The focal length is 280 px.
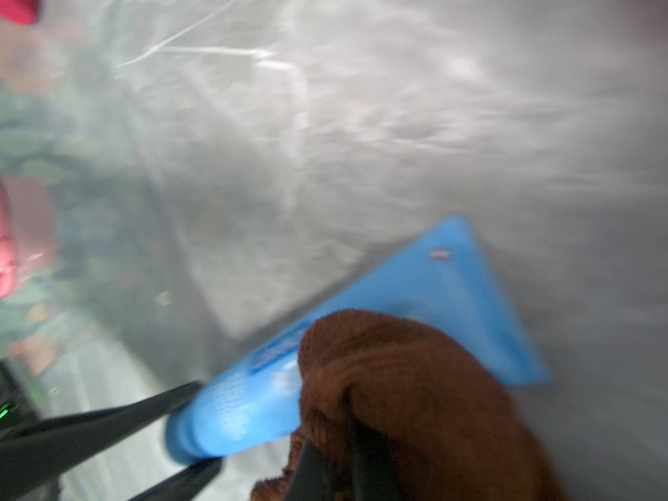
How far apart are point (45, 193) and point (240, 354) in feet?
0.83

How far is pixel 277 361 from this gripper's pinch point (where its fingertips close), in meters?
0.03

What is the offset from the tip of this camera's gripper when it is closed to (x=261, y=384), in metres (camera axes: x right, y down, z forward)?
(-0.027, -0.001, 0.013)

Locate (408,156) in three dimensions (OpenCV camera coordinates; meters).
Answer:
(0.025, -0.029, 0.093)

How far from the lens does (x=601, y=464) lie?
76 millimetres

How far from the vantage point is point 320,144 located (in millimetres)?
109

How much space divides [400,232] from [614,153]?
0.06 meters

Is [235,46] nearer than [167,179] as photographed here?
Yes

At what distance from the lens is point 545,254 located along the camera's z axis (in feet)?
0.26

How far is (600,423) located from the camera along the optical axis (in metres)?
0.07

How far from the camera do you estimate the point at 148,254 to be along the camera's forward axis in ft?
0.56

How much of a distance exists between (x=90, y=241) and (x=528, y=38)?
27.4cm

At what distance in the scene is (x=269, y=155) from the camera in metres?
0.12

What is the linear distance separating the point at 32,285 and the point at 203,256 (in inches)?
10.47

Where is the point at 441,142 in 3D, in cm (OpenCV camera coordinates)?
(3.4, -3.2, 8.8)

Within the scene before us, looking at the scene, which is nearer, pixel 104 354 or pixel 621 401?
pixel 621 401

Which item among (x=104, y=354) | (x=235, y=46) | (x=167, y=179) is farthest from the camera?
(x=104, y=354)

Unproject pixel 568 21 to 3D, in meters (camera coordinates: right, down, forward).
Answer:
(0.060, -0.055, 0.072)

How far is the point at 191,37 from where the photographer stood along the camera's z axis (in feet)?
0.46

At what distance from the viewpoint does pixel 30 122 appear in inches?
9.92

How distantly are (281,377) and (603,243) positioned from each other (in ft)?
0.34

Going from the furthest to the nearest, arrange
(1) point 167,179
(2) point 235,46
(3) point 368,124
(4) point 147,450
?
1. (4) point 147,450
2. (1) point 167,179
3. (2) point 235,46
4. (3) point 368,124

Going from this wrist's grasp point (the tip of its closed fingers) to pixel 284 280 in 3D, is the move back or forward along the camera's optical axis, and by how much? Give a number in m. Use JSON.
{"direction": "forward", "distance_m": 0.025}

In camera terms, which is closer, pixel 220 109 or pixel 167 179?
pixel 220 109

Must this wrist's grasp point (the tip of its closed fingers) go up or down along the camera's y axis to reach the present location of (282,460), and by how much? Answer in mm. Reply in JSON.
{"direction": "down", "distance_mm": 41}

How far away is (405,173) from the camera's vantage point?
9.4 cm

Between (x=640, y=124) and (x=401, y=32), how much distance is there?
69 mm
